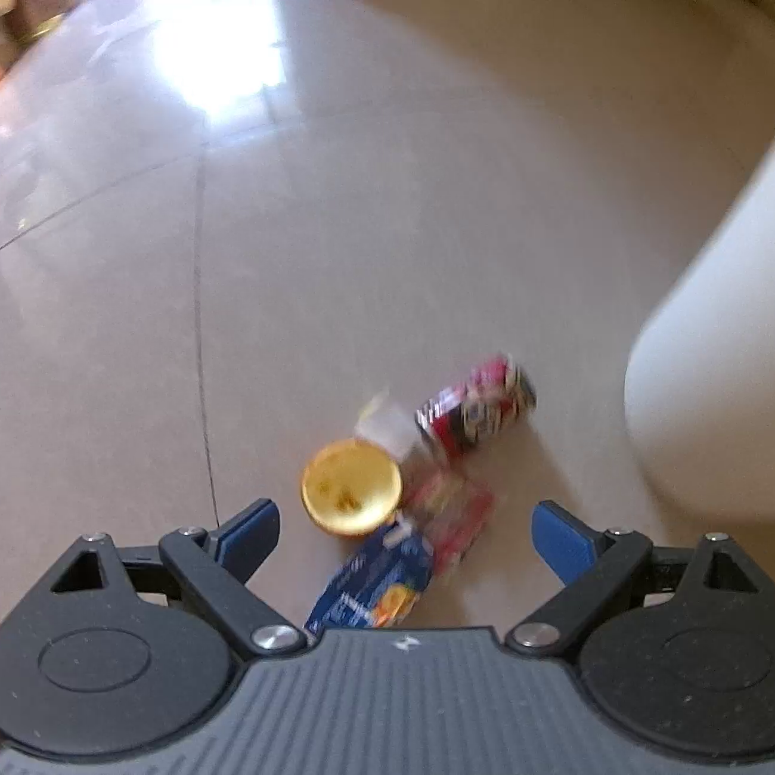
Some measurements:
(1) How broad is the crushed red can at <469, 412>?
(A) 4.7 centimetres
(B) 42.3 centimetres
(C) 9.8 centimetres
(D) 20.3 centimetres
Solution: A
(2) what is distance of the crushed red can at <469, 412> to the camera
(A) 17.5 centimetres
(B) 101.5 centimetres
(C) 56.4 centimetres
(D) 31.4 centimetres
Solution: D
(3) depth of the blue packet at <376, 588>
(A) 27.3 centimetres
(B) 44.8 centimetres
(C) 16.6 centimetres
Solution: A
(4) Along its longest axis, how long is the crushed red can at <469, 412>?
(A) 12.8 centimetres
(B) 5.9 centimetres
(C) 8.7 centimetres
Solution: C
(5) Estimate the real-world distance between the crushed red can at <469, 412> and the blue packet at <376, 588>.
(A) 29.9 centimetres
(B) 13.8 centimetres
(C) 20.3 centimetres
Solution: B
